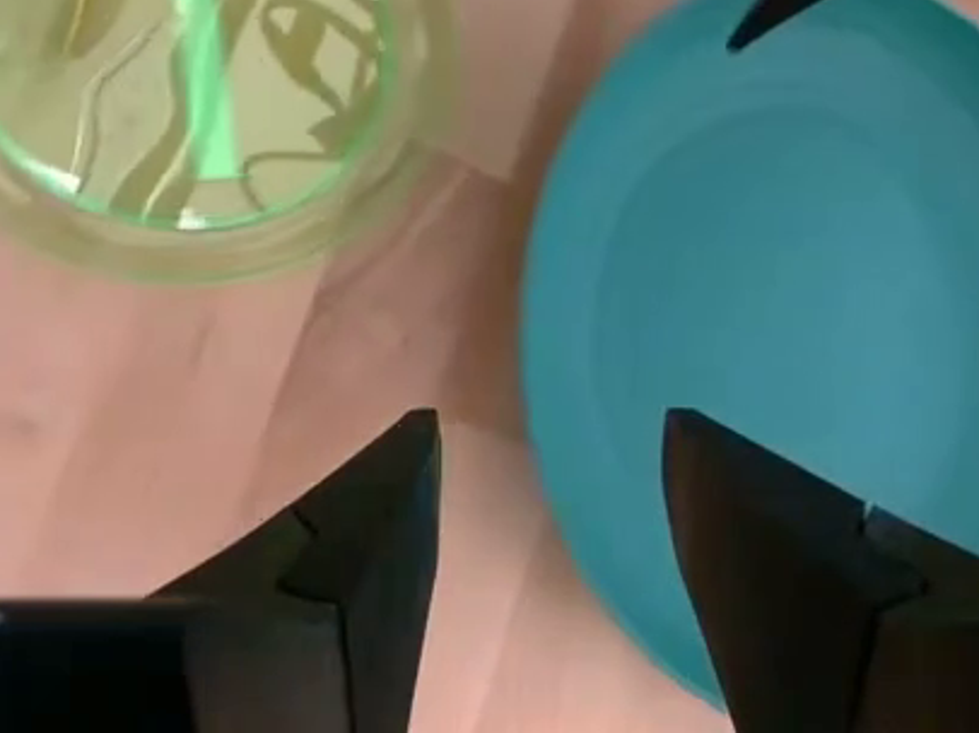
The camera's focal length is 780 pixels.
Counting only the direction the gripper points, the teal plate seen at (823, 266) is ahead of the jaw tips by 0.185 m.
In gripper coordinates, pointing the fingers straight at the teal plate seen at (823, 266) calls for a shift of 0.115 m right and 0.034 m down.
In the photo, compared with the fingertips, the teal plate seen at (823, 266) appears higher.
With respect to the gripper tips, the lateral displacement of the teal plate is 0.115 m right.
